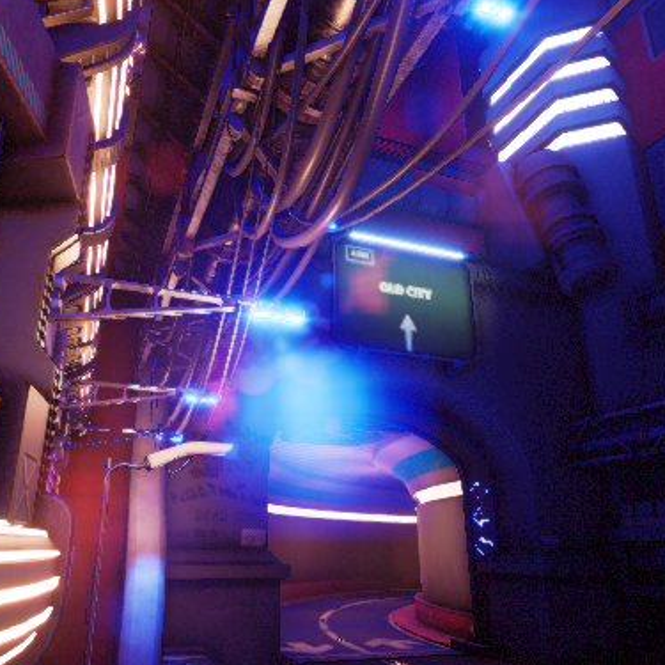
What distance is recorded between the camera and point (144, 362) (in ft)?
64.6

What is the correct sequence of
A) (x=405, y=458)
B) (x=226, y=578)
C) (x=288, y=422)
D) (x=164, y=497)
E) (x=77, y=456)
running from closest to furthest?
(x=164, y=497) → (x=226, y=578) → (x=77, y=456) → (x=288, y=422) → (x=405, y=458)

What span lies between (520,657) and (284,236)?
84.7 feet

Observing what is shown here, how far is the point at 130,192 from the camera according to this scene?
1758 centimetres

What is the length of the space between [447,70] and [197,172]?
41.0m

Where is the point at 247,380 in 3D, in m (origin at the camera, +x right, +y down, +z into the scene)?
(-3.66, 2.04, 23.54)

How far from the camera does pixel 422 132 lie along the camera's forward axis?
48.3 meters

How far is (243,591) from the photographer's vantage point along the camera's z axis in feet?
66.5

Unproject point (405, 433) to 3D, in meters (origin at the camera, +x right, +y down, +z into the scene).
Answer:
(4.17, 6.08, 34.07)

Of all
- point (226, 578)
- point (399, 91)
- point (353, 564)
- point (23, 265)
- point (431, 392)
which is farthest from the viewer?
point (353, 564)

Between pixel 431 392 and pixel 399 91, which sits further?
pixel 399 91

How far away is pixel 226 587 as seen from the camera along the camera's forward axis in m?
20.1

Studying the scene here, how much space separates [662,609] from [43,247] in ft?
99.4

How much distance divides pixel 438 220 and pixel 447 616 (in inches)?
895

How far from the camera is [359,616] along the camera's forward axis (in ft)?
135

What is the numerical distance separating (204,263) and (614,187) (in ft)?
94.2

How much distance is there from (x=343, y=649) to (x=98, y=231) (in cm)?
2646

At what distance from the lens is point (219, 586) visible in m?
20.0

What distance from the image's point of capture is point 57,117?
11.9 feet

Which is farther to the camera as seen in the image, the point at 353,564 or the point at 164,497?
the point at 353,564

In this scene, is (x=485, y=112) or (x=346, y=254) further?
(x=485, y=112)

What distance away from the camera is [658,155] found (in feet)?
111

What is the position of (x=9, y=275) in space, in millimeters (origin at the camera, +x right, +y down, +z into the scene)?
(-2182, -379, 3662)
